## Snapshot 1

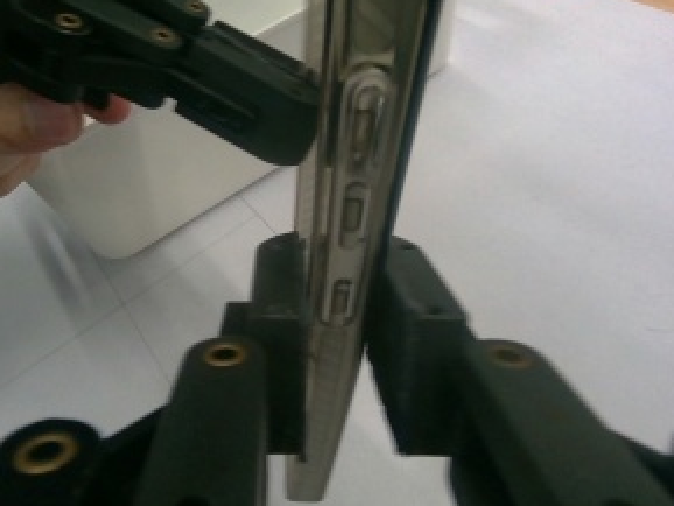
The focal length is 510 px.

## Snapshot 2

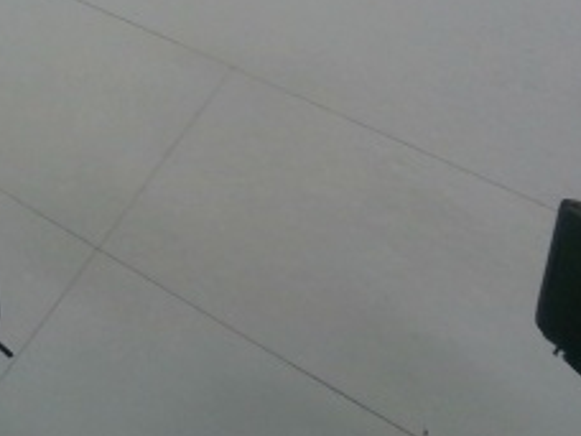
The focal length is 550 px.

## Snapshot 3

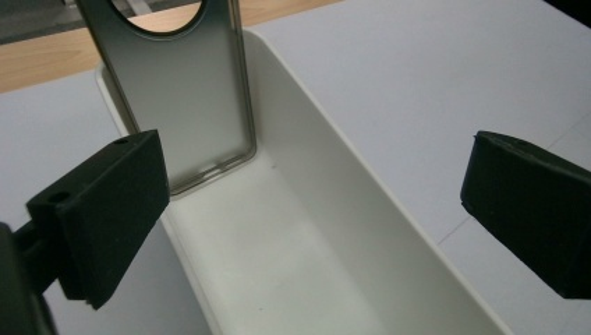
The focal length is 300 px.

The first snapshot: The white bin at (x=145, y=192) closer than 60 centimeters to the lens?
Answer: yep
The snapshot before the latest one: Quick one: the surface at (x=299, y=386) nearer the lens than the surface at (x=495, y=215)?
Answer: yep
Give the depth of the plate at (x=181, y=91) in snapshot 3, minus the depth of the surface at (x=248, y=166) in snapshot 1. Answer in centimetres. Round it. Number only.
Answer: -11
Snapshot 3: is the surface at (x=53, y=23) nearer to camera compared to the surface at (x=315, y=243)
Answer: nope
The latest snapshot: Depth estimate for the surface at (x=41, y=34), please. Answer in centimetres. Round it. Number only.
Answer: 114
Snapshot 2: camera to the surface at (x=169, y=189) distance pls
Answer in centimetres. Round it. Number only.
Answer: 20
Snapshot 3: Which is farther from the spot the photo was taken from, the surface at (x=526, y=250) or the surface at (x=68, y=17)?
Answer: surface at (x=68, y=17)
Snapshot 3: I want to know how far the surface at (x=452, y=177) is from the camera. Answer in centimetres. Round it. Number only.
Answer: 27
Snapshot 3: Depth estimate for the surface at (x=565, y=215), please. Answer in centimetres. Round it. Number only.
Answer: 6
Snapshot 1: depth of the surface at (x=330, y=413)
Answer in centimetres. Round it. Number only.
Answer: 11
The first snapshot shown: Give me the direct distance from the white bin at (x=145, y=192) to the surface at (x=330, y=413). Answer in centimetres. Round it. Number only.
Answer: 19
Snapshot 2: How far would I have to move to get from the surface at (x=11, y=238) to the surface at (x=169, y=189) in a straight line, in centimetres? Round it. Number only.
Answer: 6
